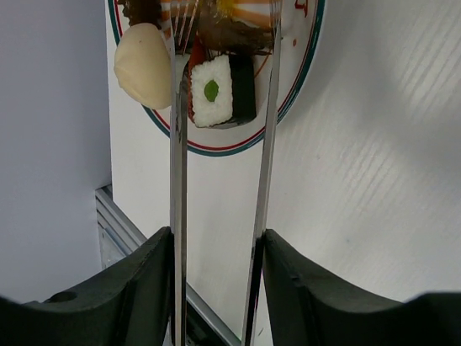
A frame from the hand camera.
Q: the depth at the plate?
A: 16.4 cm
Q: For a two-finger grasp, how wide is the food at <142, 66>?
A: 4.0 cm
Q: distance from camera to the food at <142, 66>?
A: 21.9 cm
